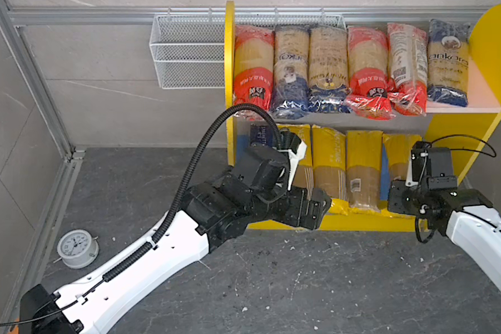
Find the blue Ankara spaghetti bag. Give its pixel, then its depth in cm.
(447, 56), 78.1 cm
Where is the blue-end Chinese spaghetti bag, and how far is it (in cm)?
(330, 88), 71.6 cm
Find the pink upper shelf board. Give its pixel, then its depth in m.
(480, 100), 0.735 m
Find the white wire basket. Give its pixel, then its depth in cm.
(183, 46), 92.3 cm
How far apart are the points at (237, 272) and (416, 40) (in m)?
0.636
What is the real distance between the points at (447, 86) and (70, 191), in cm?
97.1
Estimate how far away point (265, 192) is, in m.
0.574
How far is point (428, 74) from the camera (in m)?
0.753
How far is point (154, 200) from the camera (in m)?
1.111
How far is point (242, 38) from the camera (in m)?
0.825
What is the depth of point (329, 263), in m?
0.989
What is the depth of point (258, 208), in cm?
59.2
